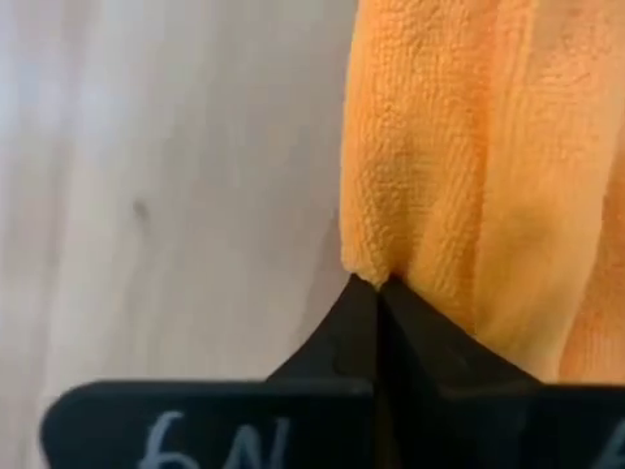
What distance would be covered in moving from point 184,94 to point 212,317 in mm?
69

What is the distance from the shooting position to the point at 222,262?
132 millimetres

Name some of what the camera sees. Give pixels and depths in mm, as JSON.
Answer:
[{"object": "fluffy orange towel", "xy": [501, 155], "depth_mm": 90}]

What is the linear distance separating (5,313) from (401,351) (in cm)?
14.6

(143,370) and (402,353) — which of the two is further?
(143,370)

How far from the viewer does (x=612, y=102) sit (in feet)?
0.29

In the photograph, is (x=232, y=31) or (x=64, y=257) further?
(x=64, y=257)

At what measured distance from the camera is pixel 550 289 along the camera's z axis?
0.09 m

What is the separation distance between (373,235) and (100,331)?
10.4 cm

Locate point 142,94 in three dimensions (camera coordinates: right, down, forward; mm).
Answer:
(-50, -42, 127)

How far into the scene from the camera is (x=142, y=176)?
132 mm

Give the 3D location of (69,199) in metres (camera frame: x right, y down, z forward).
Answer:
(-0.078, -0.011, 0.139)

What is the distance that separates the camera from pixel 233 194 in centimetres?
12.7

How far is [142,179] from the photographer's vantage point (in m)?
0.13

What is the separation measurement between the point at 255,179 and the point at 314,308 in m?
0.04

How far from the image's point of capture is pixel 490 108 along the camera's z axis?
0.297 ft

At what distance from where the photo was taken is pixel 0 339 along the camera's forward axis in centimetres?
15.5

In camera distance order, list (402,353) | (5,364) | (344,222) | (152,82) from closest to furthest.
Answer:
(402,353) → (344,222) → (152,82) → (5,364)
